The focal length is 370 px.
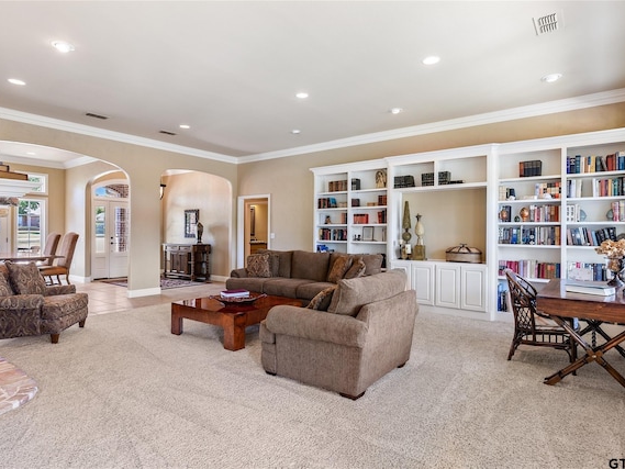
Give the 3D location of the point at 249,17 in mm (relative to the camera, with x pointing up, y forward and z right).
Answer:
(1742, 2995, -502)

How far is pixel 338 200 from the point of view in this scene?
7263 mm

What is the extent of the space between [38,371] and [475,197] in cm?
573

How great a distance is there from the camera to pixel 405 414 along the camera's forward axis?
8.34ft

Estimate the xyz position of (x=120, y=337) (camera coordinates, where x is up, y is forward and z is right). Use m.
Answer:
(-1.20, 4.34, -2.23)

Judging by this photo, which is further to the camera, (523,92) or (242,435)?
(523,92)

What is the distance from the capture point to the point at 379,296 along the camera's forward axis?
3067 millimetres

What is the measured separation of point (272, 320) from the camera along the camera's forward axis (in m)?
3.11

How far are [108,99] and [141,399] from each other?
391 centimetres

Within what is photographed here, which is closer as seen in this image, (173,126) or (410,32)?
(410,32)

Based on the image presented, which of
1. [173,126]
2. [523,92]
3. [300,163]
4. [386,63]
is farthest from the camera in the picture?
[300,163]

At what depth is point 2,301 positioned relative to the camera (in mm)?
3950

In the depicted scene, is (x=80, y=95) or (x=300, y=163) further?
(x=300, y=163)

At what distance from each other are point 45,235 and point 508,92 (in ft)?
34.0

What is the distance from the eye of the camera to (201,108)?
17.2ft

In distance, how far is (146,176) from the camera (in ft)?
23.4

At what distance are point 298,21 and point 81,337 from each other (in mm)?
4114

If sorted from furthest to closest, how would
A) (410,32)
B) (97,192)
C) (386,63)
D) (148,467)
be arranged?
(97,192) > (386,63) > (410,32) > (148,467)

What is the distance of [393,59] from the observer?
374cm

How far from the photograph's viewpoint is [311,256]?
6246 mm

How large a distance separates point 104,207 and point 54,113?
4519 mm

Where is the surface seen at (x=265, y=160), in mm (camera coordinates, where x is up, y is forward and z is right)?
(1648, 8373, -1058)

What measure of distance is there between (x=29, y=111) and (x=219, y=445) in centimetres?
571
